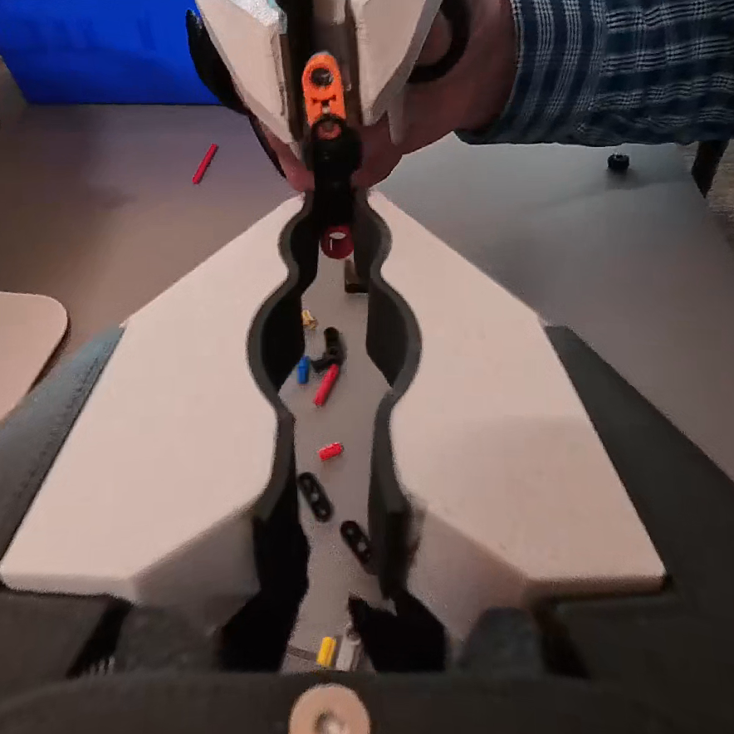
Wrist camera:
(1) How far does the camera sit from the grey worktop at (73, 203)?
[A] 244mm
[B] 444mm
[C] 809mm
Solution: B
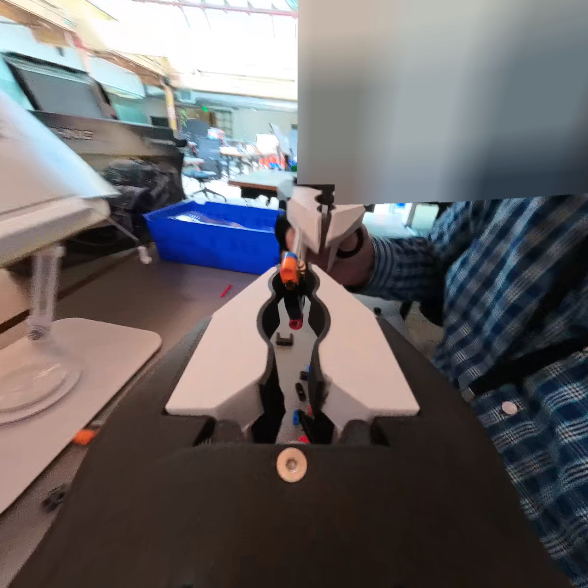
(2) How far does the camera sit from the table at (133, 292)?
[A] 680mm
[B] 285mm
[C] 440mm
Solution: C
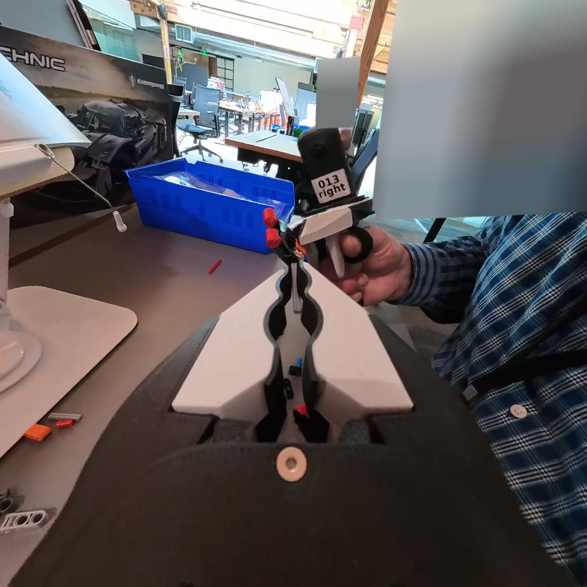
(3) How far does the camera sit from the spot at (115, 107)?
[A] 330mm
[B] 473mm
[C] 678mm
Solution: B
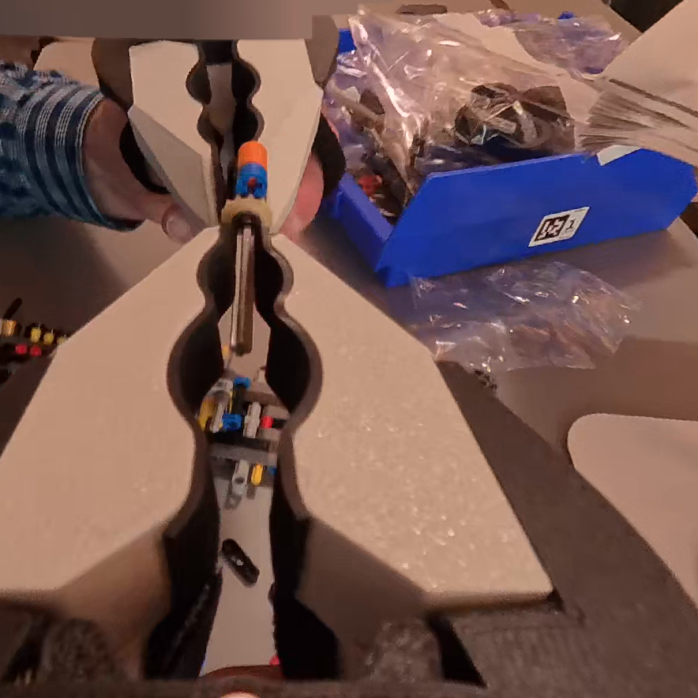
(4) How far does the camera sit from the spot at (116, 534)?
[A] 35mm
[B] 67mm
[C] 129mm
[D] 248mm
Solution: B
